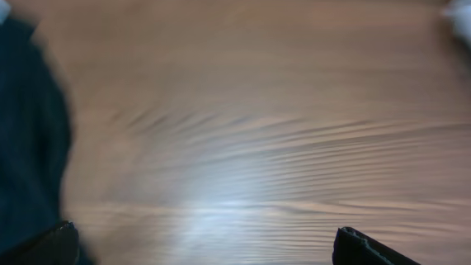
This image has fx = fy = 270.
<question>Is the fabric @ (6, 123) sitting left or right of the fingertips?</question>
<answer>I'm going with left.</answer>
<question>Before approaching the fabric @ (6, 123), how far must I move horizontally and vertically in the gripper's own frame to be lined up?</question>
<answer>You'd move 22cm left and 4cm down.</answer>
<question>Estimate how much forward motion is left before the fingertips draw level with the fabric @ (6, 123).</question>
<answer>Roughly 20cm.</answer>
